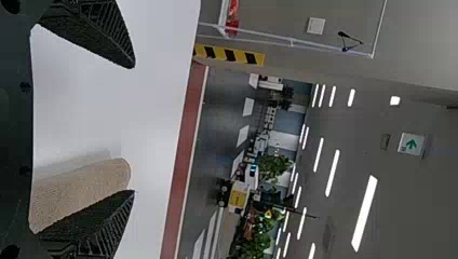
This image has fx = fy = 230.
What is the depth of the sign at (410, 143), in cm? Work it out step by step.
Real span ≈ 21.8 cm
Edge pixels: (409, 153), (412, 134)
Span in pixels = √((412 − 409)² + (153 − 134)²) = 19 px
Depth = focal length × real span / span in pixels = 230 × 21.8 / 19 = 263.9 cm
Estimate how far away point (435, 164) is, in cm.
241.7
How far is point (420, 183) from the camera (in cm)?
257.8
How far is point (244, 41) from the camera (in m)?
2.010
